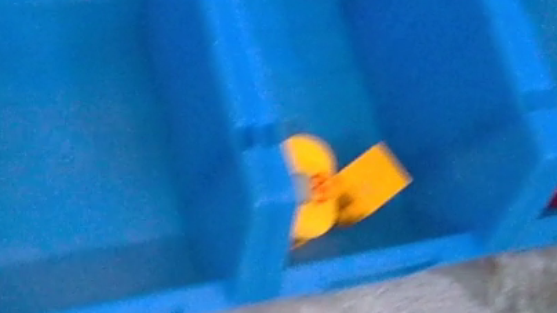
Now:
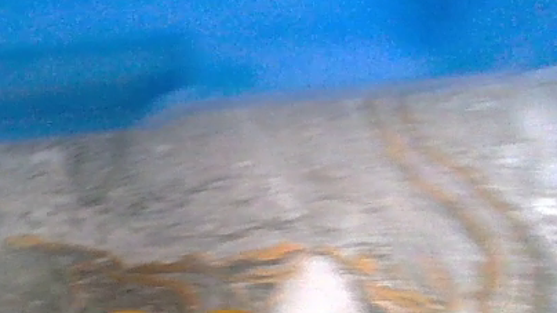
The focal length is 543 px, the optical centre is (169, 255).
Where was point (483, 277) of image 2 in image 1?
out of view
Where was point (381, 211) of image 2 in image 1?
out of view
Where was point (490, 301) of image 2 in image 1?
out of view
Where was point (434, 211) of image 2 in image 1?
out of view
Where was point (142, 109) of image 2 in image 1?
out of view
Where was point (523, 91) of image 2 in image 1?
[298, 302]
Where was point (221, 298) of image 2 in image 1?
out of view
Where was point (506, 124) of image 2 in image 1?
out of view
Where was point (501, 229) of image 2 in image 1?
out of view
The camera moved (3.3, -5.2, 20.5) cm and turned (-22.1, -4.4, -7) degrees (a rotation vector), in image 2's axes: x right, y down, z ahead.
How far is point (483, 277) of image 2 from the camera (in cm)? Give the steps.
Same point in image 1: out of view, so can't triangulate
Depth ~ 12.4 cm
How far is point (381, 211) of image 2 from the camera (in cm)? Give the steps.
Same point in image 1: out of view, so can't triangulate
Depth ~ 11.9 cm
